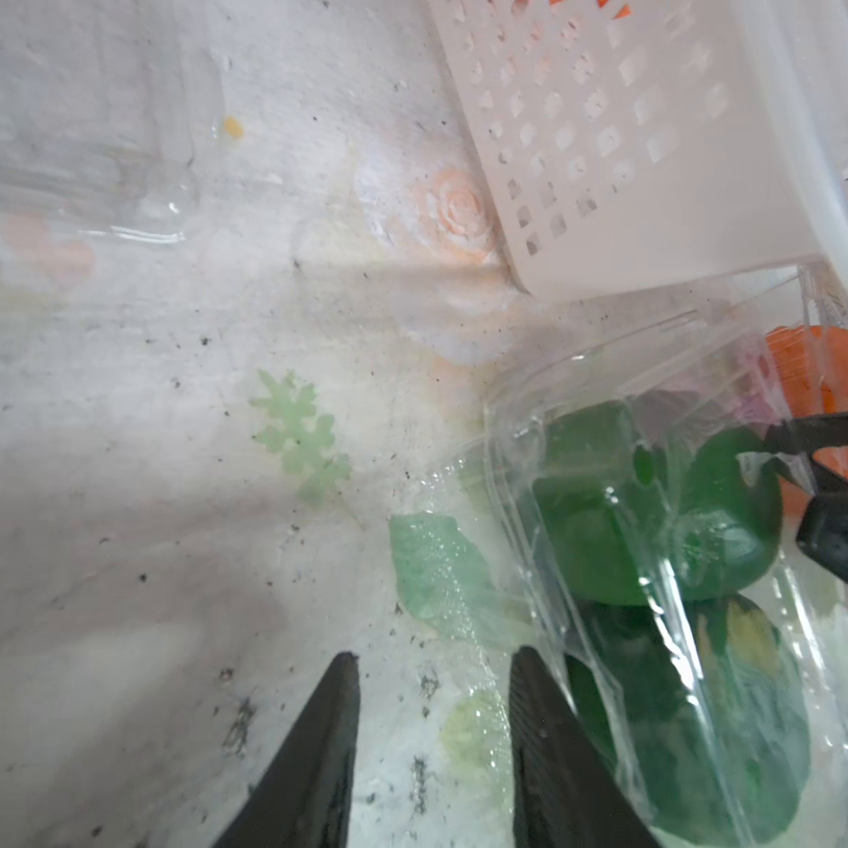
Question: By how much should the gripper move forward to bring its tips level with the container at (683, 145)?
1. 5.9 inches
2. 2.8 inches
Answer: 2

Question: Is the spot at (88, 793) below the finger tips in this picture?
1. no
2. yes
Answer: 2

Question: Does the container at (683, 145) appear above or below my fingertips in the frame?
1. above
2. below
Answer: 1

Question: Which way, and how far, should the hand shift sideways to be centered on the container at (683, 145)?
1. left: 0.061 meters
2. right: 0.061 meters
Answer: 2

